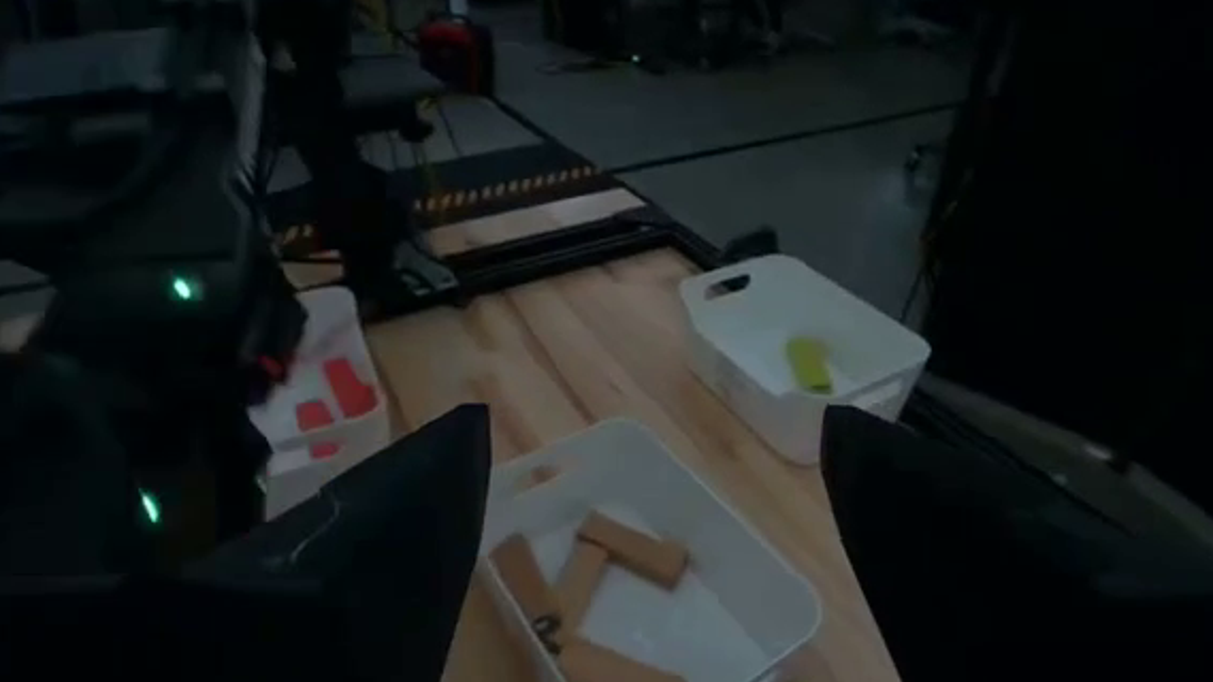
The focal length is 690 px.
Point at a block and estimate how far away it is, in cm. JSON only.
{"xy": [649, 555], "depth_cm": 46.6}
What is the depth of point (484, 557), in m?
0.454
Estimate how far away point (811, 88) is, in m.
4.395
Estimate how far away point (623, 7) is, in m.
4.761
